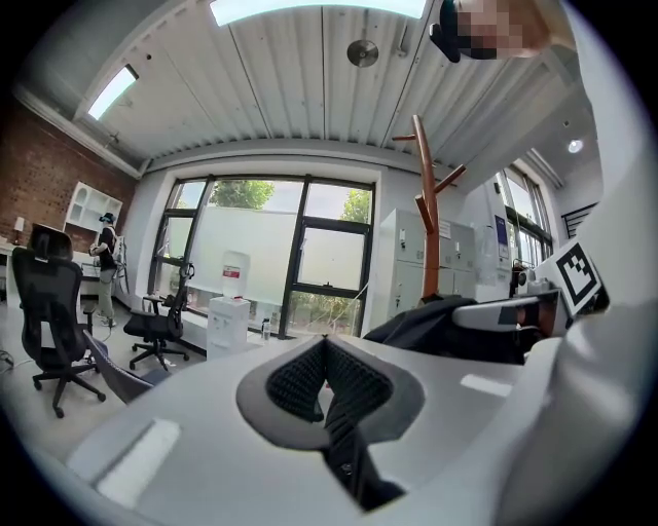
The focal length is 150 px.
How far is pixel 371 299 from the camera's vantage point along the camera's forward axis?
1.642m

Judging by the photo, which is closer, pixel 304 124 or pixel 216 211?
pixel 304 124

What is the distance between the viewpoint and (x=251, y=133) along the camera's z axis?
1.606 m

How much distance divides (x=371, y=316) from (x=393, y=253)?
0.664 m

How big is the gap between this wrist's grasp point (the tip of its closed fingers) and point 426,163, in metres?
0.444

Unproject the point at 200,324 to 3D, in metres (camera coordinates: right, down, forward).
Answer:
(-1.570, 0.807, 1.576)

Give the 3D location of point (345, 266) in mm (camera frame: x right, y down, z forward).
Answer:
(255, 74, 1894)

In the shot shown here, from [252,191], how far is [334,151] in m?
1.298

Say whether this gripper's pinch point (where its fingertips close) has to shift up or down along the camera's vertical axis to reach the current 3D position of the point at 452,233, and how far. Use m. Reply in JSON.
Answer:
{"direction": "up", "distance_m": 0.300}

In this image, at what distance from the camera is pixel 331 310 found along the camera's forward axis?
1845mm

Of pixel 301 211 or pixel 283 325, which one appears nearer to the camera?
pixel 283 325

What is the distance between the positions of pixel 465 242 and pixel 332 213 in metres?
1.556

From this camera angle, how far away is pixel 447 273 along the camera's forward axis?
1130 mm

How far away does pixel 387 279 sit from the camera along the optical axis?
1.227 meters

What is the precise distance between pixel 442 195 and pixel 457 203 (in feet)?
0.858

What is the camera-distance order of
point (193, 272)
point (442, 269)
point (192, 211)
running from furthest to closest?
point (192, 211) > point (193, 272) > point (442, 269)

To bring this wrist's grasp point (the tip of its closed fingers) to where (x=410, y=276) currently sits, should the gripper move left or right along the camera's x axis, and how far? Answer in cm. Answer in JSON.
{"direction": "right", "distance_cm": 66.8}

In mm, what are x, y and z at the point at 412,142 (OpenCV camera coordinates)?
(1085, -1470, 1497)

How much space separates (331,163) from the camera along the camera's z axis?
69.21 inches

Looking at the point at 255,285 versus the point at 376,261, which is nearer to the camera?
the point at 376,261

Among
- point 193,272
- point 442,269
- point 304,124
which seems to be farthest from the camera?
point 304,124

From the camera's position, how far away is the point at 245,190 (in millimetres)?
2076

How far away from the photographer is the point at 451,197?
5.704 ft

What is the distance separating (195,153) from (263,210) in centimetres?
155.3

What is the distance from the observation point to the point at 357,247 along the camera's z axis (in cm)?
192.5

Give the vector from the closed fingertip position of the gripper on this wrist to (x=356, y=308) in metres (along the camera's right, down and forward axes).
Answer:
(0.374, 0.542, 1.735)

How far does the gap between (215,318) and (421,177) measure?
2906 mm
